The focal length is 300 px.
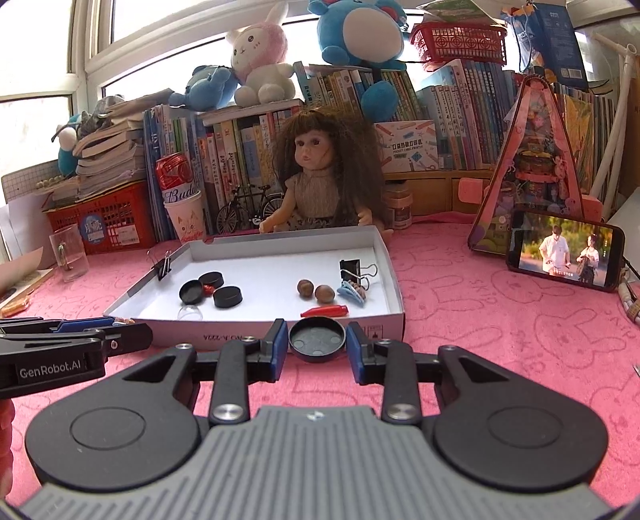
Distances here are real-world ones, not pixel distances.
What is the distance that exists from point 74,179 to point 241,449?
745 mm

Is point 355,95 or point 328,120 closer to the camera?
point 328,120

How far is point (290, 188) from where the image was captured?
499mm

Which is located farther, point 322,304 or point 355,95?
point 355,95

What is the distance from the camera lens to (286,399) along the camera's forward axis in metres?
0.198

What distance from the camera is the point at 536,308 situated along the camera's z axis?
24.5 centimetres

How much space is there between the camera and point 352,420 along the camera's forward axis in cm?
5.4

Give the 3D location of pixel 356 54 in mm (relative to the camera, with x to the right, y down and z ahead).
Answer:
(81, -409, 506)

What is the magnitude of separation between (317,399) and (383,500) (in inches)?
6.90

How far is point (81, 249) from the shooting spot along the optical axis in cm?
47.9

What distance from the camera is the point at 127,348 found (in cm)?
15.0

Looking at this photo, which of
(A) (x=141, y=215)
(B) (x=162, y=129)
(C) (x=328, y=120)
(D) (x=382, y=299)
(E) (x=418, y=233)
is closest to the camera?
(D) (x=382, y=299)

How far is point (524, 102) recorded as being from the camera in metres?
0.264

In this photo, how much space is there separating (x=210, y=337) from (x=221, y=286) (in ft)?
0.445

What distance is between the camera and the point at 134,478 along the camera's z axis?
0.105ft

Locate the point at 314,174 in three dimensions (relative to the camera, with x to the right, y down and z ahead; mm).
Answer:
(-4, -130, 470)

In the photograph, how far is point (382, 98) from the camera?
48.8cm

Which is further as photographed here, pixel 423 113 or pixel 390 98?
pixel 423 113

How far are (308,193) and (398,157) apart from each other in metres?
0.186

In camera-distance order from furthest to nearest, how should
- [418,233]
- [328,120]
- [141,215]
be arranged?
1. [141,215]
2. [418,233]
3. [328,120]

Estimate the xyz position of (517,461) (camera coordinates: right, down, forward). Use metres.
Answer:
(0.036, 0.037, 0.035)

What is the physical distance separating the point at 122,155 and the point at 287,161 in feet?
1.229

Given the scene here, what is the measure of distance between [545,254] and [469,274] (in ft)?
0.354
